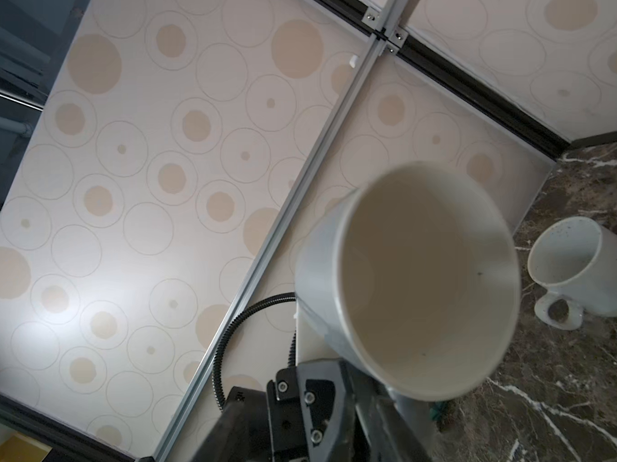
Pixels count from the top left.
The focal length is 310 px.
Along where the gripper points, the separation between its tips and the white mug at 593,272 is 8.5 in.
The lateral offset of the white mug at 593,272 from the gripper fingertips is 12.3 in right.
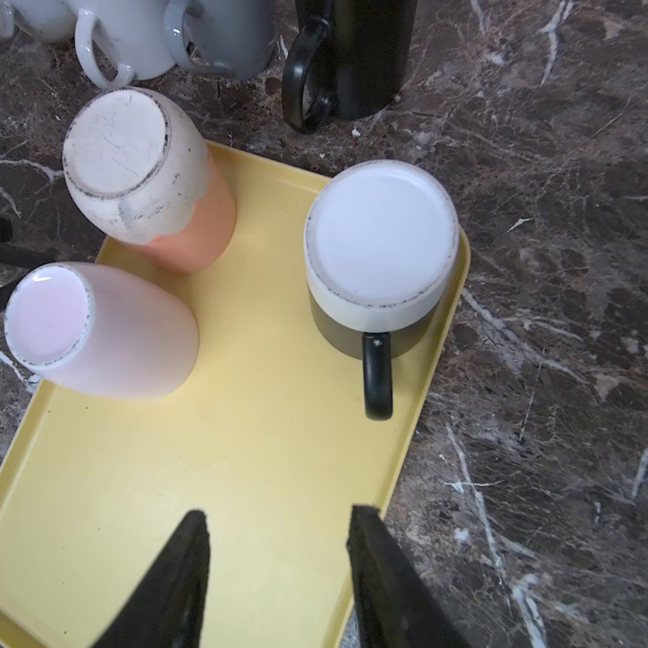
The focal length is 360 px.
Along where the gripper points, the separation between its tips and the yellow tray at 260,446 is 5.1 in.
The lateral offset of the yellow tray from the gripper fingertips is 0.4 in left.
